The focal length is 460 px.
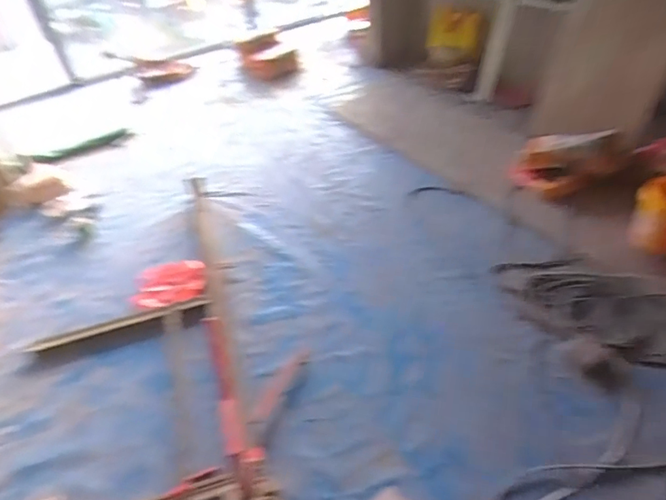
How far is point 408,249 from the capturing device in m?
1.938

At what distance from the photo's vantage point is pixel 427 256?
190.0 cm

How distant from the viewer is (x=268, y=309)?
171.7 cm

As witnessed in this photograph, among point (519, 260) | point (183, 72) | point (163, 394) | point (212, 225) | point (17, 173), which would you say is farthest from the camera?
point (183, 72)

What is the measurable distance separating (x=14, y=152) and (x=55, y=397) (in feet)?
4.918

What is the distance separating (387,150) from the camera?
243.0 cm

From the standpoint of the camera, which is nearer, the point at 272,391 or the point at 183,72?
the point at 272,391

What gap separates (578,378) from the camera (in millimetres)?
1489

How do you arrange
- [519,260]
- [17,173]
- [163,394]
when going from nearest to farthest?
[163,394] → [519,260] → [17,173]

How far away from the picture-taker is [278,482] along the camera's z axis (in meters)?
1.260

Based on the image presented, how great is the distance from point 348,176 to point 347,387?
1.092m

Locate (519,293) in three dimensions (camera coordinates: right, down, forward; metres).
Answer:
(0.687, 0.162, 1.775)

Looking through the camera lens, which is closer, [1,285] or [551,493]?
[551,493]

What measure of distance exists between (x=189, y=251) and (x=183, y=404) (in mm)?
757

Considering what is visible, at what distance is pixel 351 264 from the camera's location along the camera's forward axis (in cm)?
188.5

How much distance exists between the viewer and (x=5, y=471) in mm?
1290

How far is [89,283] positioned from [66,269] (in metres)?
0.137

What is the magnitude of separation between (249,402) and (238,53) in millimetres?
1923

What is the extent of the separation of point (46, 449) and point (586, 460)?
157.6 cm

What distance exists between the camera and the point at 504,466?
4.315ft

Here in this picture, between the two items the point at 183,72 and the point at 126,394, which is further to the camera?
the point at 183,72

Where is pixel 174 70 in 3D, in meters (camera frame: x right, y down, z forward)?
(-0.926, -1.047, 2.639)

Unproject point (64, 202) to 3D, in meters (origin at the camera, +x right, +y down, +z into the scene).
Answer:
(-1.343, -0.237, 2.217)
